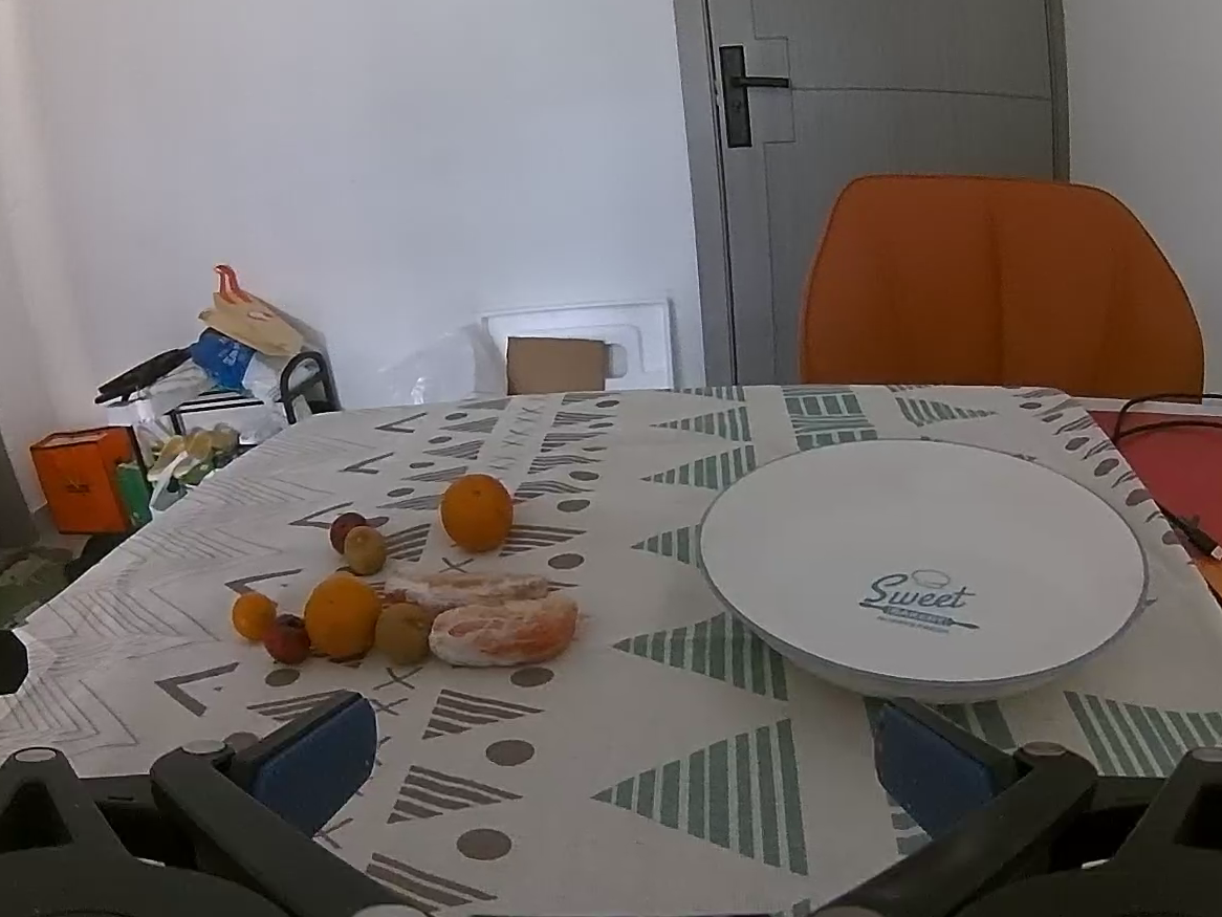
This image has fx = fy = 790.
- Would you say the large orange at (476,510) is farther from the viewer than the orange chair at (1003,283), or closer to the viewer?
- Closer.
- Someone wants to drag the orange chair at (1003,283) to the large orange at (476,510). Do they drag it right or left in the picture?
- Left.
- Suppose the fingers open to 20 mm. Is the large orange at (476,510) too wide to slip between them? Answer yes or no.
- Yes.
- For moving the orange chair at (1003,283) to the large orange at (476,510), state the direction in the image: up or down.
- Down.
